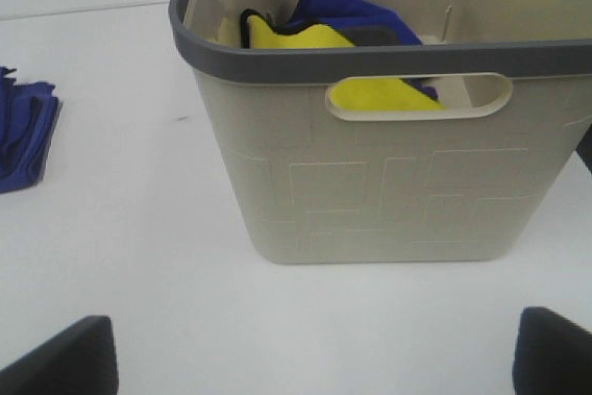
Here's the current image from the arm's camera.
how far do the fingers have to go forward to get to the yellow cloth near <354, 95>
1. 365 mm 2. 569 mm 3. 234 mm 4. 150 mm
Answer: 1. 365 mm
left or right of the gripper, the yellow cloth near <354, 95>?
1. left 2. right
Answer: 2. right
